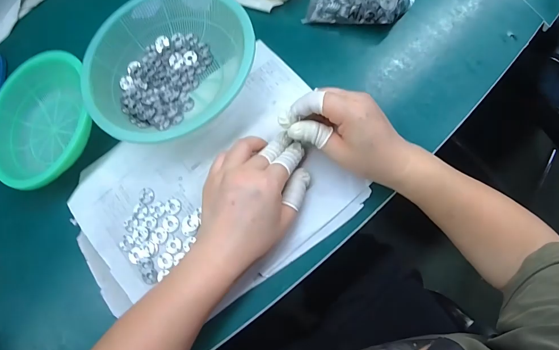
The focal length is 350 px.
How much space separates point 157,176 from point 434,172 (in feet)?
0.91

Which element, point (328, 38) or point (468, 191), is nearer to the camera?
point (468, 191)

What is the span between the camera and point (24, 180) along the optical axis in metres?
0.32

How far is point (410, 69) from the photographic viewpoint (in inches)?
15.08

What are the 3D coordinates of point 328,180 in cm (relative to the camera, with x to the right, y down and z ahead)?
(4.9, 0.6, 35.2)

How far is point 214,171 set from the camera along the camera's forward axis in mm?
315

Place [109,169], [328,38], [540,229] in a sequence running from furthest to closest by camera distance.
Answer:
[328,38] > [109,169] > [540,229]

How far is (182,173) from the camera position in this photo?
13.94 inches

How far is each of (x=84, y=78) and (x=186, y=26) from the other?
140 millimetres

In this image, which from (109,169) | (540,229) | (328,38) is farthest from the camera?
(328,38)

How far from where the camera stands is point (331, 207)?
0.34 metres

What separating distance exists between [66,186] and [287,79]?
0.932 ft

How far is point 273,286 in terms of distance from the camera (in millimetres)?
329

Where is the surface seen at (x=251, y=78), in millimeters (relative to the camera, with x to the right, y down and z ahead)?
(-31, -107, 378)

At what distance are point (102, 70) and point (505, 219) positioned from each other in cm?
45.6

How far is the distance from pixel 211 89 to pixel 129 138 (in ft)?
0.35

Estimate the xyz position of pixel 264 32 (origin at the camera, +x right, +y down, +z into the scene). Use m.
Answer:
(-0.018, -0.172, 0.399)

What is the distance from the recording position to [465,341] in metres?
0.25

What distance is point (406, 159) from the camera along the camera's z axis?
0.30m

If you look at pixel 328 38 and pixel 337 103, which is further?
pixel 328 38

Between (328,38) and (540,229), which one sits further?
(328,38)

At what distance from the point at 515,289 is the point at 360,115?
0.23m

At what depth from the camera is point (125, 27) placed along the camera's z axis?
13.99 inches
